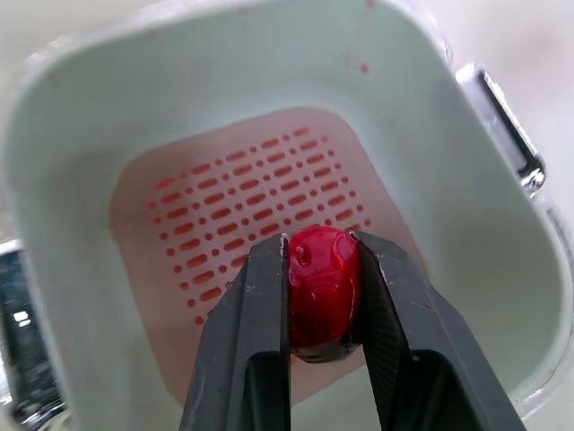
the surface at (393, 318)-the surface at (291, 245) closer to camera = the surface at (393, 318)
farther of the surface at (304, 28) and the surface at (413, 409) = the surface at (304, 28)
proximity winner the surface at (319, 334) vs the surface at (552, 294) = the surface at (319, 334)
the surface at (336, 147) depth = 17.2 cm
